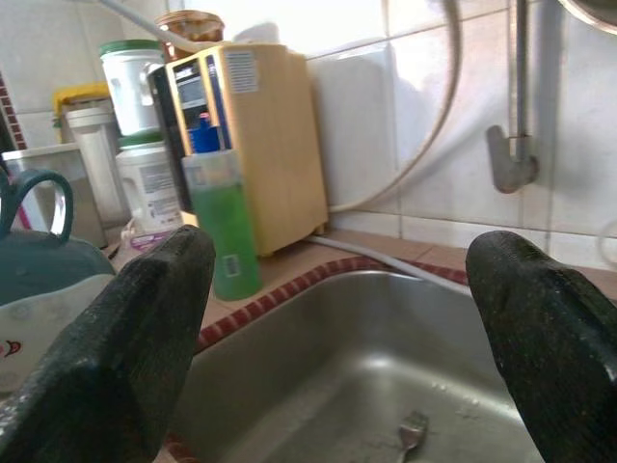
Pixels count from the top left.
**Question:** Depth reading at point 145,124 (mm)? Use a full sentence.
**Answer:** The camera sees point 145,124 at a depth of 712 millimeters.

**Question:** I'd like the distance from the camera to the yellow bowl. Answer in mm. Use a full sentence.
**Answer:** I'd need a view that shows the yellow bowl, and this one doesn't.

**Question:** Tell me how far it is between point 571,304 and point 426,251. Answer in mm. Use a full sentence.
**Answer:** The segment joining point 571,304 and point 426,251 has a length of 474 millimeters.

